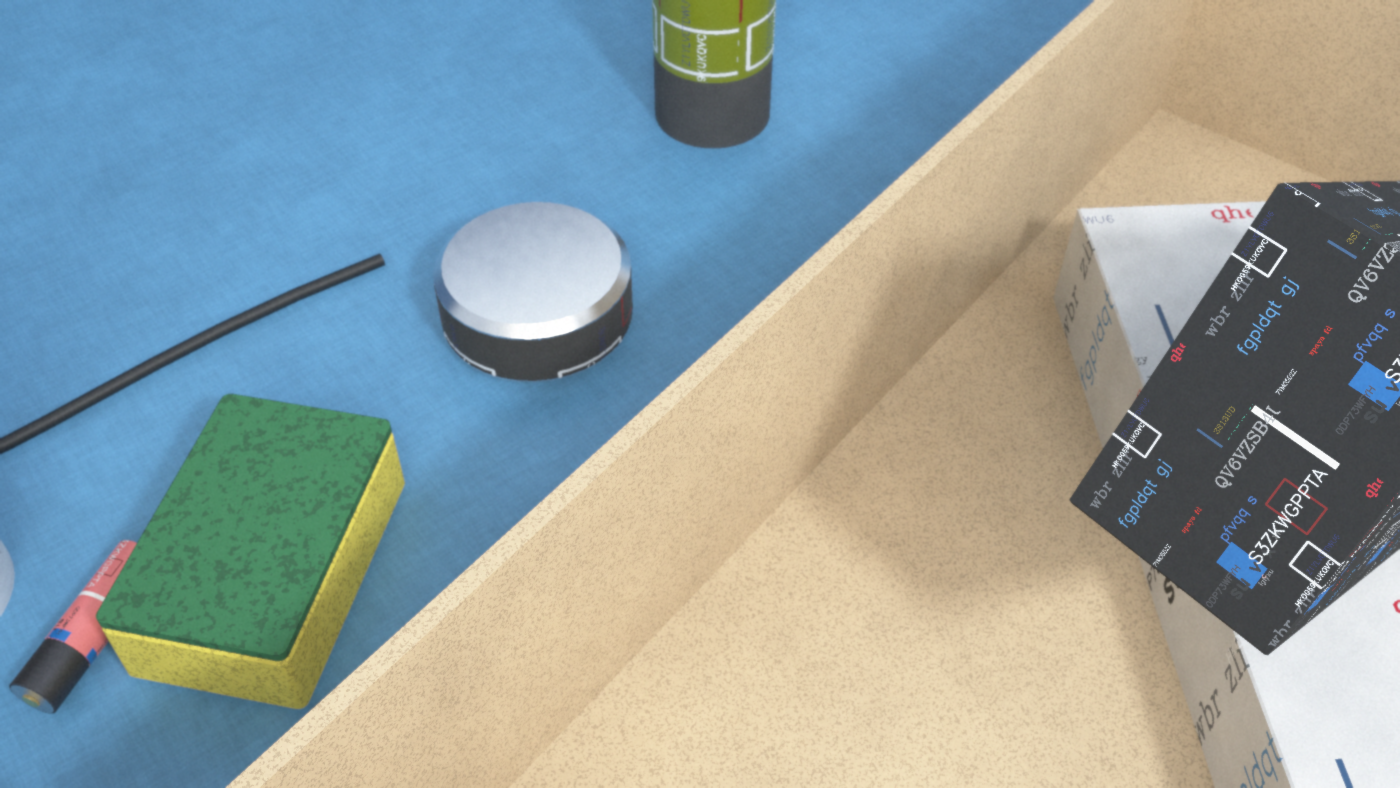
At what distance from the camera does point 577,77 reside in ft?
2.45

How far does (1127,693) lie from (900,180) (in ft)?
0.66

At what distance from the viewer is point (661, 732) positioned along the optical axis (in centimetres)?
48.7

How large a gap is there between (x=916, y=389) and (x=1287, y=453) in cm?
25.7

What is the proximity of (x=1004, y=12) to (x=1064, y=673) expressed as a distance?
0.43m

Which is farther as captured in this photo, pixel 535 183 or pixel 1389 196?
pixel 535 183

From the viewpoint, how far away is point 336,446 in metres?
0.53

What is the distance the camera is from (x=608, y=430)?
582 millimetres

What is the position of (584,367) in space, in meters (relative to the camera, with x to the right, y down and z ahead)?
(-0.049, -0.011, 0.598)

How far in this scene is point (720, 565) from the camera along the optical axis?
53.3cm

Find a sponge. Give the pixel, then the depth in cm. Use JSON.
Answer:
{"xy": [256, 551], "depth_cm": 49.3}

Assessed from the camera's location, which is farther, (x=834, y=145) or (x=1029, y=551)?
(x=834, y=145)

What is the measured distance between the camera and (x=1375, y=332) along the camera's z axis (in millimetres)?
328

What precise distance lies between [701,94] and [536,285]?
0.15 m

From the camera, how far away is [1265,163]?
69.6 cm

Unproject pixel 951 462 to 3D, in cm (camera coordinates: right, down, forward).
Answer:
(10.2, 2.8, 56.8)

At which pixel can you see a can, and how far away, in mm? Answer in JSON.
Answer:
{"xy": [534, 291], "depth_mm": 587}

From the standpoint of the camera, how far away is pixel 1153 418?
365 mm

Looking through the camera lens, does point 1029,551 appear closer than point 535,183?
Yes
